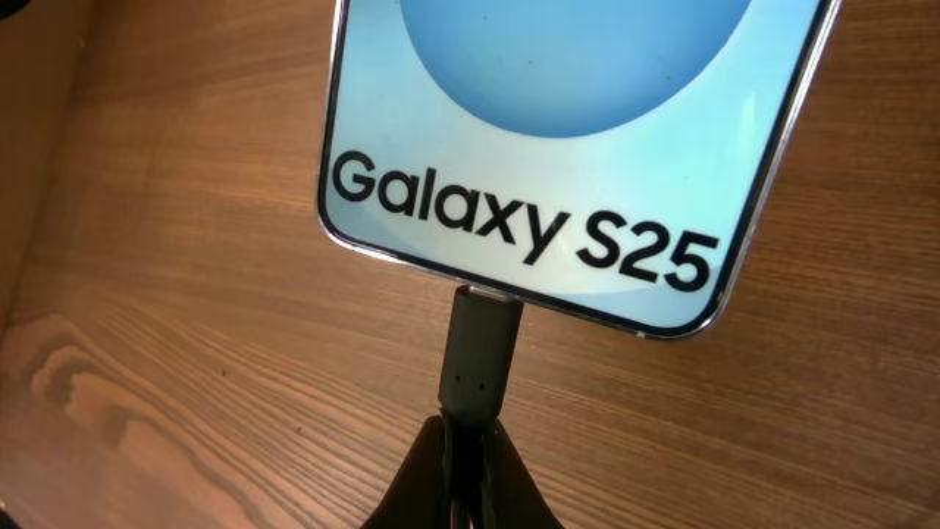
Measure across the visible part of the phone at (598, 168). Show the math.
Actual size: about 7.1 cm
Endpoints: (320, 168), (776, 168)
Apparent size = 776 - 320 = 456 px
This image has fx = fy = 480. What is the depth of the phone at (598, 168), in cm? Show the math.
Distance from the camera = focal length * actual size / apparent size = 480 * 7.1 / 456 = 7.5 cm
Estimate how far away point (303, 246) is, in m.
0.401
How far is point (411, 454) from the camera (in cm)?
7.5
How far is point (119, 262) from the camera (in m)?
0.537
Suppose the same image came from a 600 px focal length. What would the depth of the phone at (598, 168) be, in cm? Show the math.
Distance from the camera = focal length * actual size / apparent size = 600 * 7.1 / 456 = 9.3 cm
